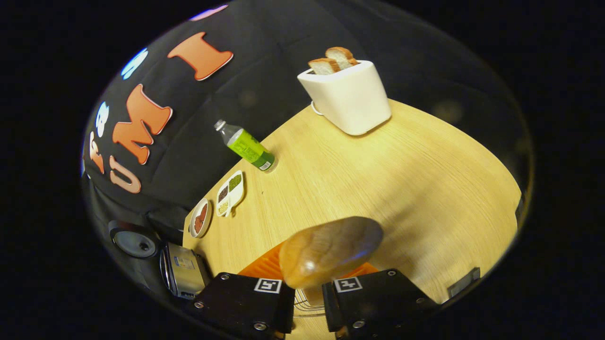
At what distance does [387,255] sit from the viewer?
0.511 feet

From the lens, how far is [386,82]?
0.49m

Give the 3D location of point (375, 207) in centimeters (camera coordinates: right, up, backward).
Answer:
(11.1, -5.9, -21.0)

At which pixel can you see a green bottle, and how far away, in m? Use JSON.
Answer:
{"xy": [246, 146], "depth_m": 0.345}

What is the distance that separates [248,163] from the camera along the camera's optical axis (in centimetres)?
53.2

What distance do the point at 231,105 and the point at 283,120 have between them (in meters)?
0.23

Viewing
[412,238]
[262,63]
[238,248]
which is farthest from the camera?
[262,63]

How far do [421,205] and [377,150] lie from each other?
0.15m

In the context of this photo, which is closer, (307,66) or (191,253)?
(191,253)

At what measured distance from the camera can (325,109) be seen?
1.066 ft

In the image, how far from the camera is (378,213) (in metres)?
0.20

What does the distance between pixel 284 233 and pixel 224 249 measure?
0.781 feet

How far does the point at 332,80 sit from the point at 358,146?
0.523 ft

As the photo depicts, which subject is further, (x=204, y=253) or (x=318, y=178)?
(x=204, y=253)

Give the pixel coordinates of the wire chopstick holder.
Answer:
(302, 302)

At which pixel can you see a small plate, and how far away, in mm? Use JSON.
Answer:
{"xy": [201, 217], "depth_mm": 514}

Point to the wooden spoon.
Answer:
[331,250]

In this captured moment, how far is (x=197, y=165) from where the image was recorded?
572mm

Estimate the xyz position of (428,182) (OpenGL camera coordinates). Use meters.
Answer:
(0.193, -0.017, -0.174)

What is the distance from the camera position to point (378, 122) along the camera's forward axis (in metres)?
0.27

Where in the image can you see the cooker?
[184, 276]

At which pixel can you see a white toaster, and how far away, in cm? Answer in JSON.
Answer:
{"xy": [347, 97], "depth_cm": 21.8}

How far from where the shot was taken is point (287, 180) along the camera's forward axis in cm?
36.0
